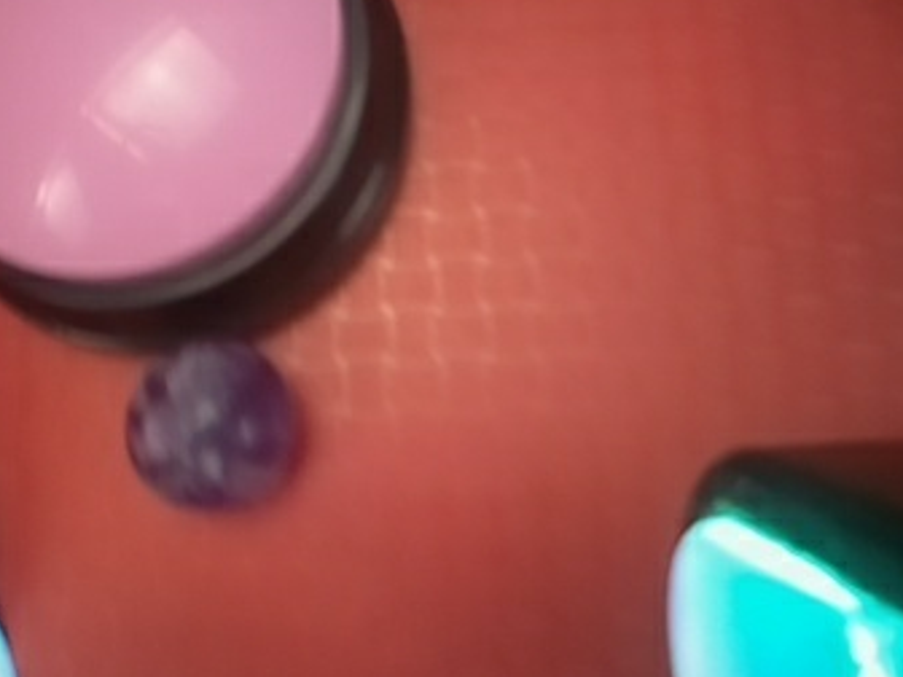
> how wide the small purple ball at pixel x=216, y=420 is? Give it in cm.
around 2.6 centimeters
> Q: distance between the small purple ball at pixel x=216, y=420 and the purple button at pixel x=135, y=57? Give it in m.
around 0.054 meters
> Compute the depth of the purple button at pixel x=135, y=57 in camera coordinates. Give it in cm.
around 12.8 centimeters
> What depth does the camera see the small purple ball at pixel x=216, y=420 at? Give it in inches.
around 5.1 inches
